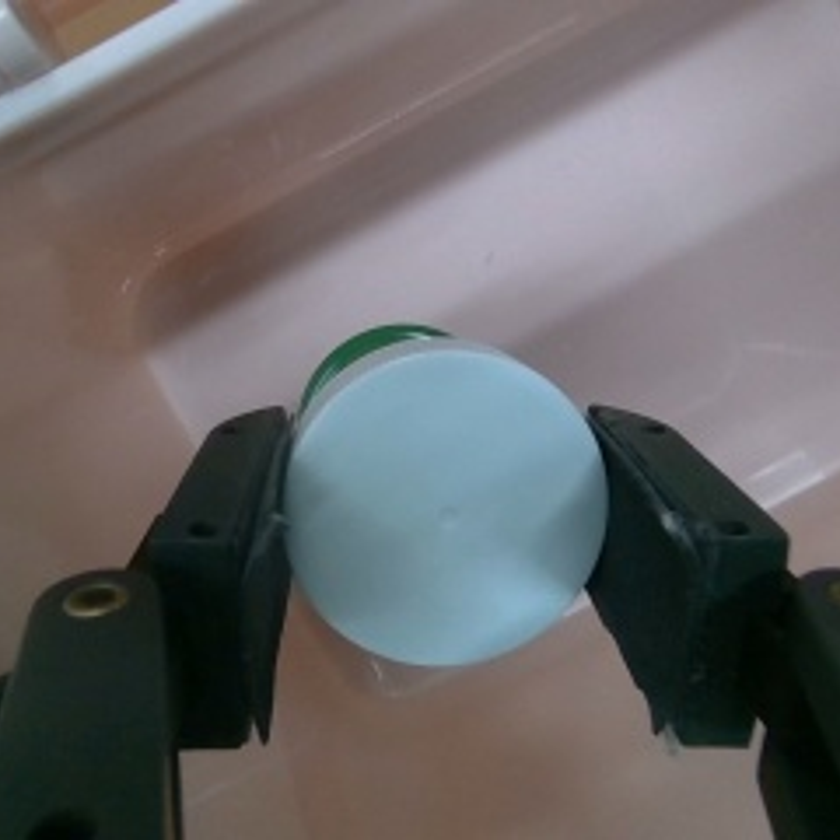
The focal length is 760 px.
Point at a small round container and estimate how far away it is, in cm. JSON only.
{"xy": [442, 502], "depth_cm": 9.2}
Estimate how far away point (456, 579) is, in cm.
9.3
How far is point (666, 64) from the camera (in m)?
0.195
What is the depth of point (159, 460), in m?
0.184
